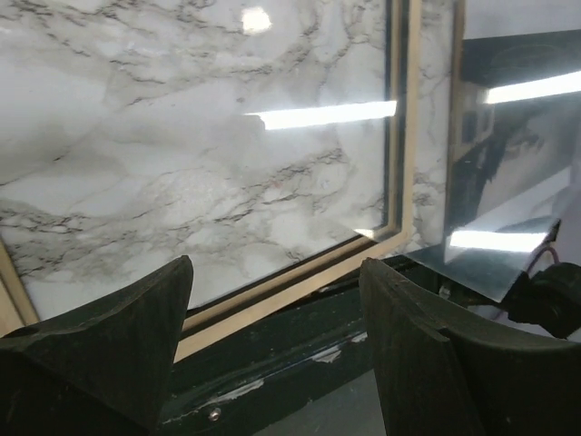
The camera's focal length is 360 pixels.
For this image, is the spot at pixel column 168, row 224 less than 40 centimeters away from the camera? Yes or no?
yes
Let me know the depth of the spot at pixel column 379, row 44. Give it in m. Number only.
0.298
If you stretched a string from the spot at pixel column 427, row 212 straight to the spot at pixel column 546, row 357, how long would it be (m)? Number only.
0.392
